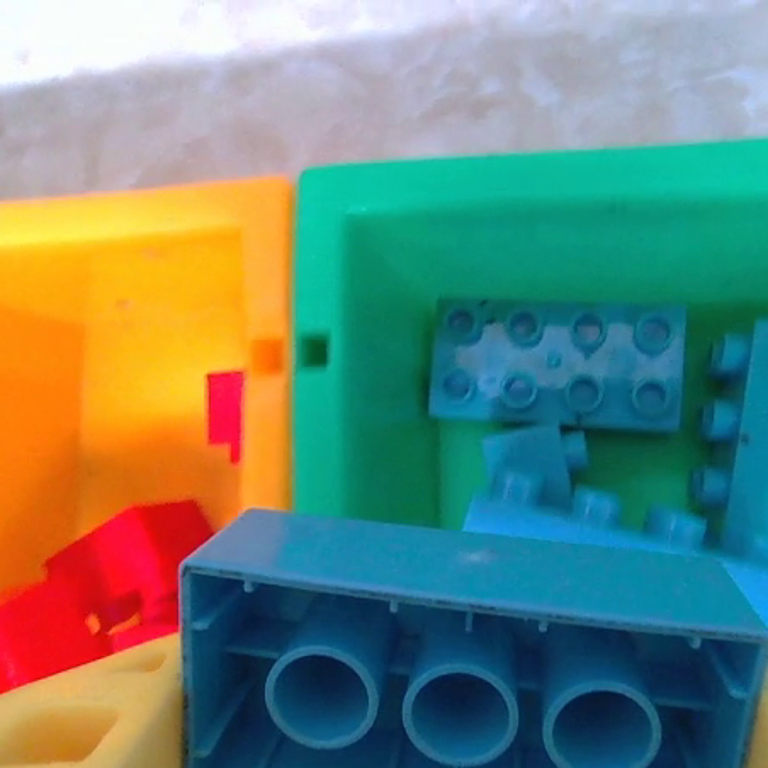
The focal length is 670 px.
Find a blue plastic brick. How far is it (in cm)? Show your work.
Position in the image: (389, 670)
Edges: (184, 662), (767, 662)
Apparent span = 767 - 184 = 583 px
True span: about 6.1 cm
Depth = focal length * true span / apparent span = 670 * 6.1 / 583 = 7.0 cm
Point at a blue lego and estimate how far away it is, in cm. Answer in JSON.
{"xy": [767, 429], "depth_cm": 14.8}
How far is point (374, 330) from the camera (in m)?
0.137
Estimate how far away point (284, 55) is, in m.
0.214
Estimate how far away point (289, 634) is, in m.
0.076
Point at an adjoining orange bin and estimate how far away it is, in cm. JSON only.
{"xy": [75, 321], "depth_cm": 21.1}
